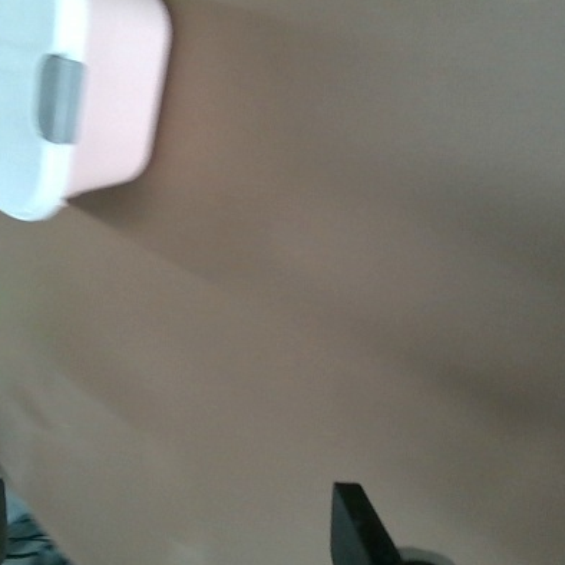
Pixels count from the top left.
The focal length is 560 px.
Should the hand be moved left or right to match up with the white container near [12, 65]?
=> left
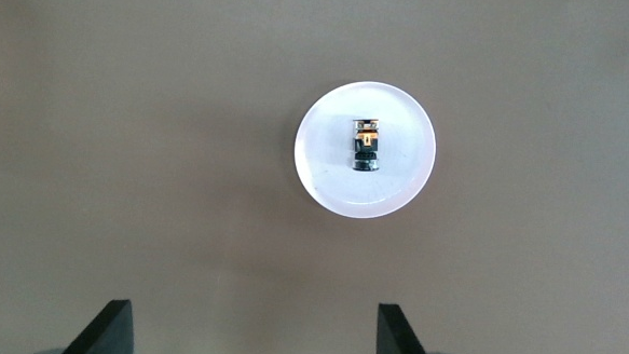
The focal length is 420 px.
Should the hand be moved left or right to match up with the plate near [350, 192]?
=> right
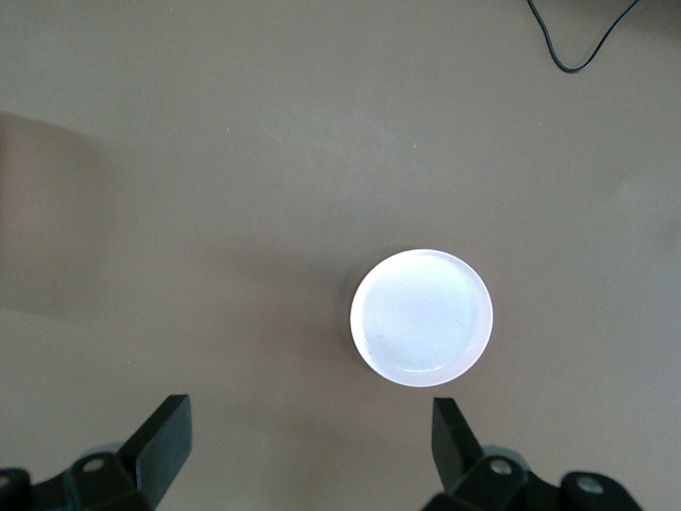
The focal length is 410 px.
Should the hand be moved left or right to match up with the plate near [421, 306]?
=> right
